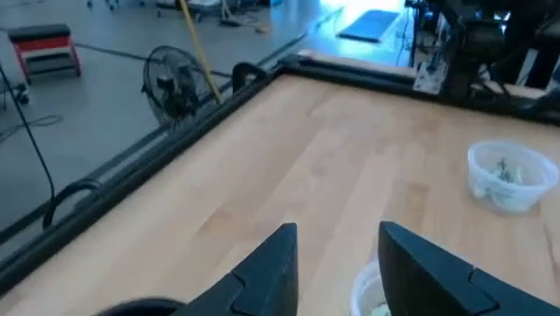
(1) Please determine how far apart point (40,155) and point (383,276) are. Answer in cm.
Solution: around 227.0 cm
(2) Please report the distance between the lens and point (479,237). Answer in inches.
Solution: around 16.5 in
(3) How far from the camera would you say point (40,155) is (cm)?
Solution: around 199.0 cm
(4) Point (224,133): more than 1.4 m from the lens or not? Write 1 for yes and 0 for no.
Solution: 0
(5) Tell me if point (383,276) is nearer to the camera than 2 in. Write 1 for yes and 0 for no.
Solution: 0
